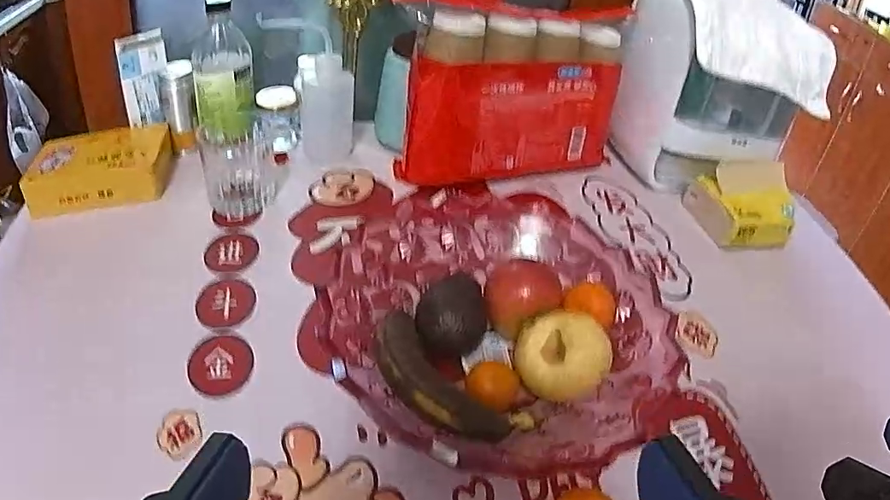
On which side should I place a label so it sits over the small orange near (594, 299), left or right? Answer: right
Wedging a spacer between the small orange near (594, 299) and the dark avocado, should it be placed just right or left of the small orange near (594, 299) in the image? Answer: left
